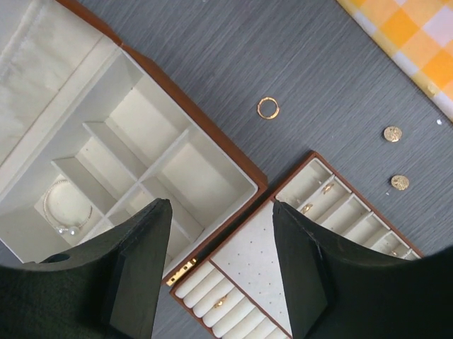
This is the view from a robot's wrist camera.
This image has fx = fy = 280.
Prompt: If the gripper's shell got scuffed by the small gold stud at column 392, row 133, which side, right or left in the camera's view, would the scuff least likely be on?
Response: Left.

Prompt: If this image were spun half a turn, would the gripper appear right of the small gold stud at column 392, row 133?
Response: Yes.

